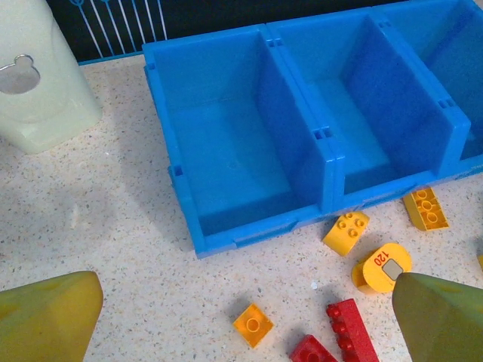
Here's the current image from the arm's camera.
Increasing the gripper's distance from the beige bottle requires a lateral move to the right.
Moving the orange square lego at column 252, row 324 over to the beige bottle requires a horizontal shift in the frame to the left.
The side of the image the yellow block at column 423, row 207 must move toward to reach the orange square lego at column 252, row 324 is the left.
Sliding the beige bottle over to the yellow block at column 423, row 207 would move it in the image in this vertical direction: down.
